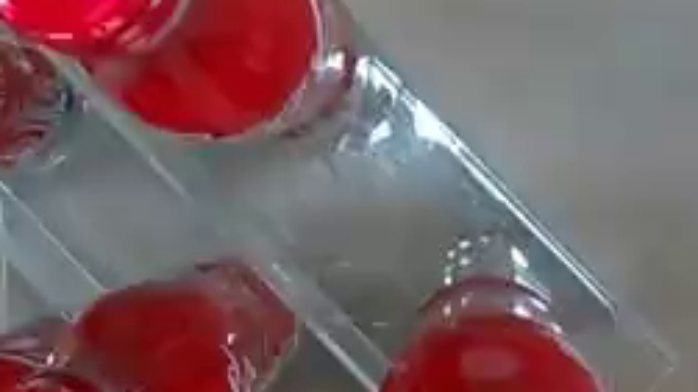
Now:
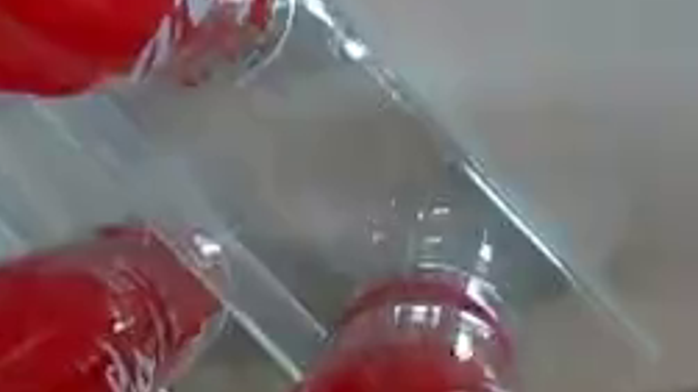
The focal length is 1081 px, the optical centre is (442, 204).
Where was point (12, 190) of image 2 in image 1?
[94, 243]
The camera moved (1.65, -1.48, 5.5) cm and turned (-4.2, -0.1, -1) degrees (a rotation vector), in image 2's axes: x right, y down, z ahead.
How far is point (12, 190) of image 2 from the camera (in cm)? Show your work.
In image 1: (94, 243)
Lens distortion: small
Without the rotation = (94, 243) rotated by (4.2, 0.1, 1) degrees = (96, 158)
Shift in x = 96 - 12 = 84 px
Pixels from centre = 96 - 442 = -346 px
Depth = (focal length · move right - pixels from centre · move ahead) / shift = (1081 · 1.65 - (-346) · 5.5) / 84 = (1783.65 - (-1903)) / 84 = 3686.65 / 84 = 43.9 cm
